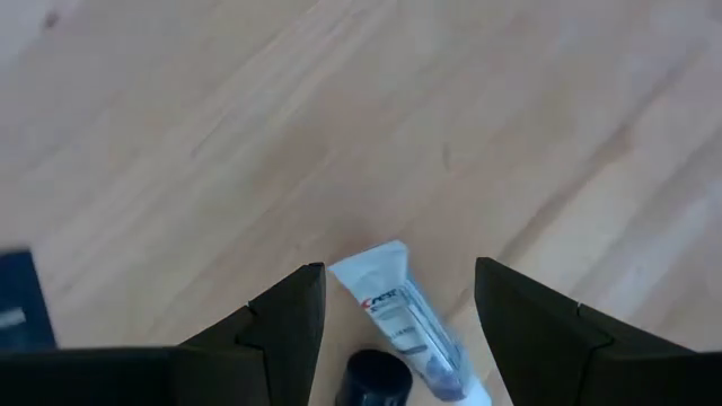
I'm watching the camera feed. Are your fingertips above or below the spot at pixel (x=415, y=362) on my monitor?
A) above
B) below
A)
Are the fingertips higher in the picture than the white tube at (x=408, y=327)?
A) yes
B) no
A)
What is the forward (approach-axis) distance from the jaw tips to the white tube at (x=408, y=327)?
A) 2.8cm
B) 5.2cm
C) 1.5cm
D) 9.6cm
A)
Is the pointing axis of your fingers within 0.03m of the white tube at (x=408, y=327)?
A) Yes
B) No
B)
